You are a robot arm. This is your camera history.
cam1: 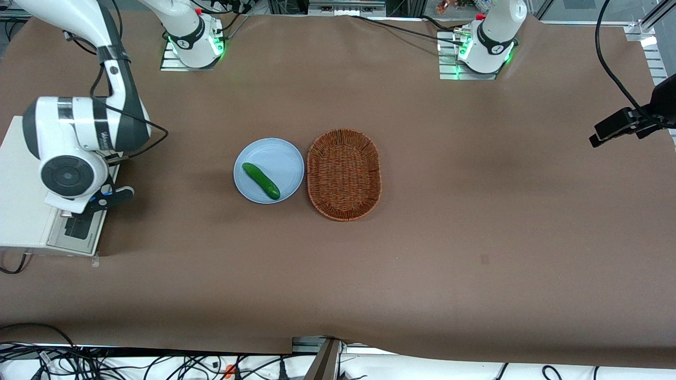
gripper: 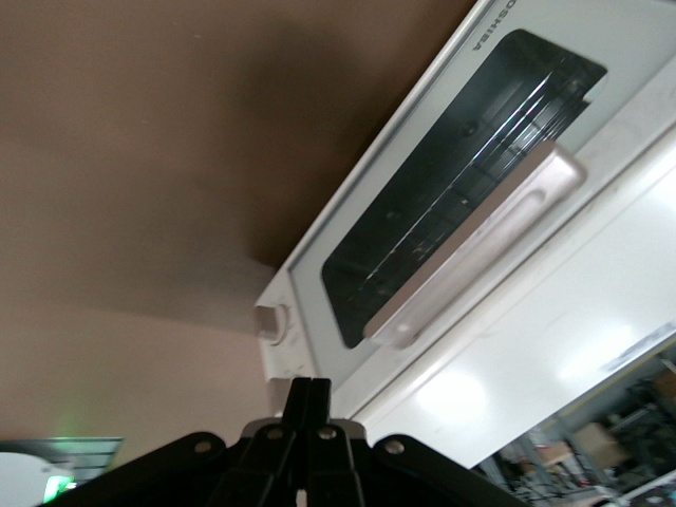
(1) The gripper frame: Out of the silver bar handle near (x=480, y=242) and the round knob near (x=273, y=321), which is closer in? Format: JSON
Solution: {"estimate": "silver bar handle"}
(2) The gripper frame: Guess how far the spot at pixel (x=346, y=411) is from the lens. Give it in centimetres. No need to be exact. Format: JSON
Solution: {"estimate_cm": 26}
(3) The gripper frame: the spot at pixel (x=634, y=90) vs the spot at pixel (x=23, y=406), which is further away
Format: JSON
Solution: {"estimate": "spot at pixel (x=23, y=406)"}
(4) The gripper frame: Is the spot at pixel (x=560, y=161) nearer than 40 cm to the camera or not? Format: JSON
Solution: {"estimate": true}
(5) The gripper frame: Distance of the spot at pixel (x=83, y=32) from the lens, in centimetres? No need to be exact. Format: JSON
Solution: {"estimate_cm": 25}
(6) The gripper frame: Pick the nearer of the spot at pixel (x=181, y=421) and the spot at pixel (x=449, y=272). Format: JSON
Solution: {"estimate": "spot at pixel (x=449, y=272)"}
